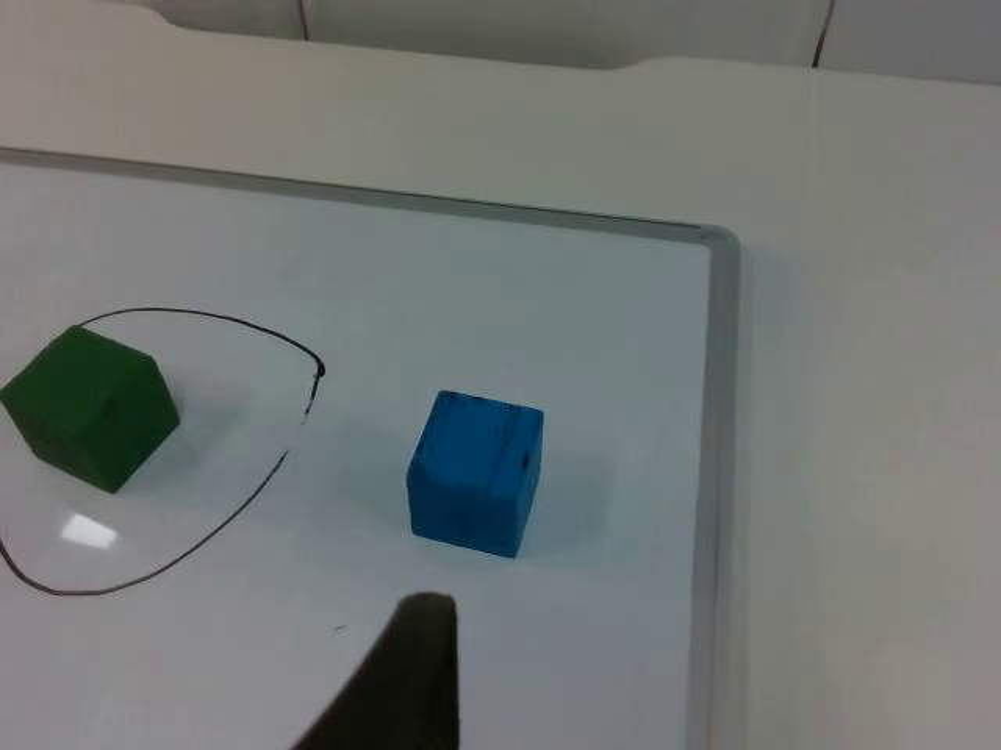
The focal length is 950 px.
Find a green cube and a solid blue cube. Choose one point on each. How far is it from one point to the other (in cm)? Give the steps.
Green cube: at (88, 407), depth: about 41.8 cm
Solid blue cube: at (477, 474), depth: about 39.3 cm
Offset across the image: about 17.2 cm
Depth offset = 41.8 - 39.3 = 2.5 cm
Total distance = sqrt(offset across the image^2 + depth offset^2) = sqrt(17.2^2 + 2.5^2) = 17.4 cm
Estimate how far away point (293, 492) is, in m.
0.447
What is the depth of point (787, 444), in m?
0.464
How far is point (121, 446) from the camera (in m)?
0.436
